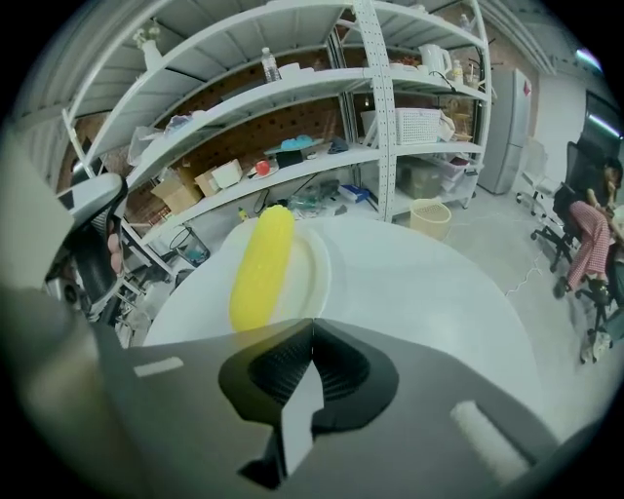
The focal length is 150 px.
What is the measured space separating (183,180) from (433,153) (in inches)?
69.08

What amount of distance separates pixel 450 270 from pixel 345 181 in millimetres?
1391

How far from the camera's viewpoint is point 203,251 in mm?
1059

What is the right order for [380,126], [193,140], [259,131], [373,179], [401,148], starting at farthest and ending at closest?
[373,179] > [259,131] > [193,140] > [401,148] > [380,126]

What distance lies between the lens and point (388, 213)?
970mm

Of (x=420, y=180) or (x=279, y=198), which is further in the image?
(x=279, y=198)

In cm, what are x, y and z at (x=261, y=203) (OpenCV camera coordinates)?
(-48.9, -42.3, 131.2)

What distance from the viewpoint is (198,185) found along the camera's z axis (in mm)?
814

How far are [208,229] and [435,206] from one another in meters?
2.103

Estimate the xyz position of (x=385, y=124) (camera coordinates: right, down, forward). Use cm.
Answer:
(36.9, -63.8, 58.2)

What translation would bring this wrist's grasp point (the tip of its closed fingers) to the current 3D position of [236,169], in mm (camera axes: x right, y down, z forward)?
(-451, -521, 647)

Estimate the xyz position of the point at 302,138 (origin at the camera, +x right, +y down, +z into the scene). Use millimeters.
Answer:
(-65, -635, 741)

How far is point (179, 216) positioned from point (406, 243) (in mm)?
1195

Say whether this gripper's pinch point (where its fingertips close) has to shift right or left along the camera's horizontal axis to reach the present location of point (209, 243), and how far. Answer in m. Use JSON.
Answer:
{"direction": "left", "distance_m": 1.001}

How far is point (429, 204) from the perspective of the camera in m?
0.880

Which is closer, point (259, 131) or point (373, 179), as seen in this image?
point (259, 131)

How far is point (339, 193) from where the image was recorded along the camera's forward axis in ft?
4.034

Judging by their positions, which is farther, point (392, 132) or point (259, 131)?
point (259, 131)

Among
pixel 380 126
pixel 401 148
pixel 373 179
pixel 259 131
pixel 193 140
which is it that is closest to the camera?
pixel 380 126

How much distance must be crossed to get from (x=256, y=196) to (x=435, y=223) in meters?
1.488

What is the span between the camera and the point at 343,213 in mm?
1039

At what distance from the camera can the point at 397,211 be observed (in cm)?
96.0

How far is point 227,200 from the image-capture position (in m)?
0.769

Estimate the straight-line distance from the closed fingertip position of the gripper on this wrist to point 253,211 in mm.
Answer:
1386

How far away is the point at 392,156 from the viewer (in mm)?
704

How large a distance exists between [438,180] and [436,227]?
16.76 inches
